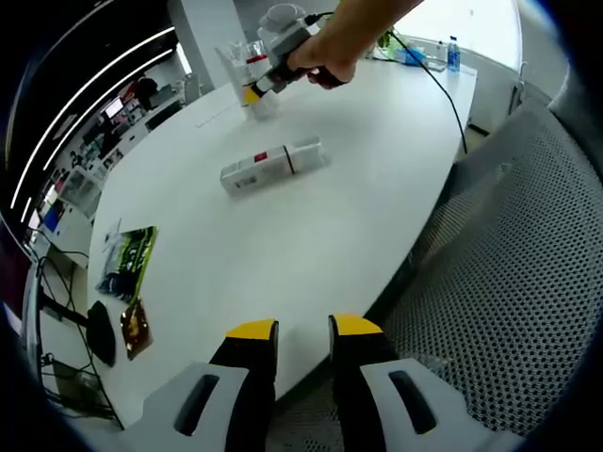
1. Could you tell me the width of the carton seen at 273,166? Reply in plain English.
My estimate is 3.7 centimetres.
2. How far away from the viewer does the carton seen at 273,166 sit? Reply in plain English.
I'd estimate 20.8 centimetres.
